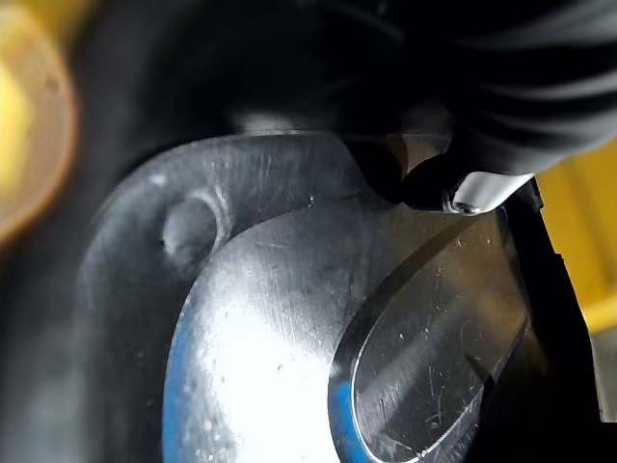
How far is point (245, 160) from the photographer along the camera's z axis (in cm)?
10.2

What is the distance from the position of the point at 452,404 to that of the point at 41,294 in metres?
0.139

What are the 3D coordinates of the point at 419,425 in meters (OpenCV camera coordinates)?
(0.037, 0.068, 0.106)

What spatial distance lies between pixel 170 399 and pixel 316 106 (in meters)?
0.103

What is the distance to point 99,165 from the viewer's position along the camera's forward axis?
8.3cm

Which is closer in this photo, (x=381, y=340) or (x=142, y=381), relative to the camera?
(x=142, y=381)

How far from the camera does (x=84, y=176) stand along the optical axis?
0.081 meters

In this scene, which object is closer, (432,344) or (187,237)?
(187,237)

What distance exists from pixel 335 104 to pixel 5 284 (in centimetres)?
10.7

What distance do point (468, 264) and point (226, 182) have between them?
0.137 metres

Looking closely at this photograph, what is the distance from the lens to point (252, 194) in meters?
0.103

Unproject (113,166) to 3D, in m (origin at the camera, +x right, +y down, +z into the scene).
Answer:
(-0.060, -0.021, 0.085)

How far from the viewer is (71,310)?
77mm

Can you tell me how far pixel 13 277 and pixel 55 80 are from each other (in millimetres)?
51

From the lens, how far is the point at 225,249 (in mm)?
99

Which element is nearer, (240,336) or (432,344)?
(240,336)

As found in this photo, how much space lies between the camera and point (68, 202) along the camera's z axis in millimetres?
79

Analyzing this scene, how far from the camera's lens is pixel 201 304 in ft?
0.309

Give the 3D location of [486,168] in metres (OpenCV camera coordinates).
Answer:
(0.045, -0.019, 0.078)

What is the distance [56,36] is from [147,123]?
2.6 cm

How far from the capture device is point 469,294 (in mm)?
168
